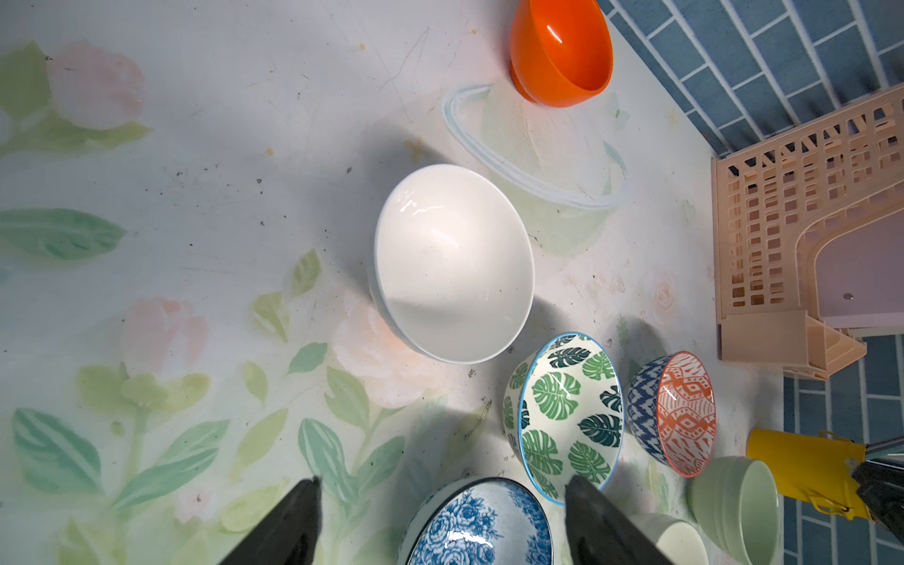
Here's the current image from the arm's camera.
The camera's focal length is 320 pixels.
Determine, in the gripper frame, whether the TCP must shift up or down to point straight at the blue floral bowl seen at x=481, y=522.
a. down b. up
a. down
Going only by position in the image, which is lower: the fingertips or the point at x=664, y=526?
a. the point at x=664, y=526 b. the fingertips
a. the point at x=664, y=526
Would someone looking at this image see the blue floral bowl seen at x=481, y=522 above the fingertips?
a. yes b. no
b. no
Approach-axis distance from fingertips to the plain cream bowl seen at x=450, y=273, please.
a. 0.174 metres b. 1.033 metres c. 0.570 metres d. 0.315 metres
a. 0.174 metres
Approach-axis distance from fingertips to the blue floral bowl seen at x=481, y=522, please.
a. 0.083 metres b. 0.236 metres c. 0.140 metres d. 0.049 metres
a. 0.083 metres
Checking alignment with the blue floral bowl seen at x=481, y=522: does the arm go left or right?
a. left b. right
b. right
